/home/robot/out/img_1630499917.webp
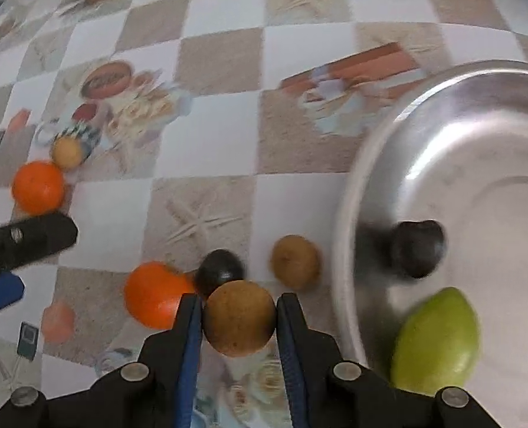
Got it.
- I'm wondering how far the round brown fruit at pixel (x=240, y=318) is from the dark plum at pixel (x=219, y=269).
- 6.3 centimetres
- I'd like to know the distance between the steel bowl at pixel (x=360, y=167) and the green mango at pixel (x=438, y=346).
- Somewhere around 8.7 centimetres.
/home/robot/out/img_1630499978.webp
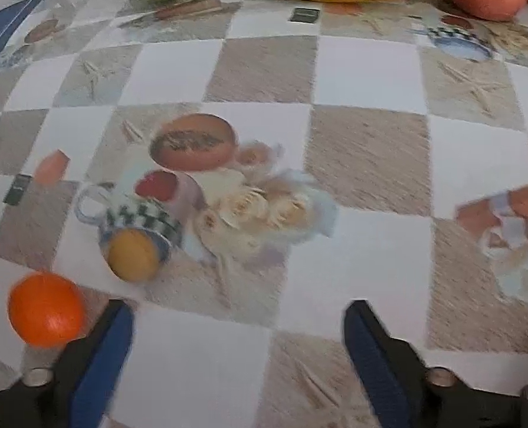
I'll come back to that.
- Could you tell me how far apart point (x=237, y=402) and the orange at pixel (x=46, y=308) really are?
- Approximately 9.5 centimetres.
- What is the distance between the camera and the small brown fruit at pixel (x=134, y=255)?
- I'd say 15.6 centimetres.
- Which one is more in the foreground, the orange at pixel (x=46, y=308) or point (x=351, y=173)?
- The orange at pixel (x=46, y=308) is in front.
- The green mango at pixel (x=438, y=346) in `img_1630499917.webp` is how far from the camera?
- Maybe 12.9 centimetres.
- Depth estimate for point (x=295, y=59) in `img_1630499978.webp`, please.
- Close to 21.5 centimetres.
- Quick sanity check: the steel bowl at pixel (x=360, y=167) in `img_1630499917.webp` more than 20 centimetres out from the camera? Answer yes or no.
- No
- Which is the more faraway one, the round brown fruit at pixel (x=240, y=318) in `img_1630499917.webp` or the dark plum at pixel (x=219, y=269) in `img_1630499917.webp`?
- The dark plum, I'd say.
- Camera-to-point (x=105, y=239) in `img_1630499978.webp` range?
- Estimated at 18.3 centimetres.
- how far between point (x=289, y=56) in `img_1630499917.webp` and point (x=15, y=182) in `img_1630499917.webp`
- Best guess: 20.8 centimetres.
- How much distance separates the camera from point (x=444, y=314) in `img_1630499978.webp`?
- Point (x=444, y=314) in `img_1630499978.webp` sits about 14.0 centimetres away.
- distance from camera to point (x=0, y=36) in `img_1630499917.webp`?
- Somewhere near 35.9 centimetres.
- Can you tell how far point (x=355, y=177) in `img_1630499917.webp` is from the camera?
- Depth: 16.3 centimetres.
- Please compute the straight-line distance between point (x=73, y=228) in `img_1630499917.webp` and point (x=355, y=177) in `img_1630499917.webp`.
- Just about 13.1 centimetres.
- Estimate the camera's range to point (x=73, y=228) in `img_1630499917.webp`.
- It's 14.6 centimetres away.
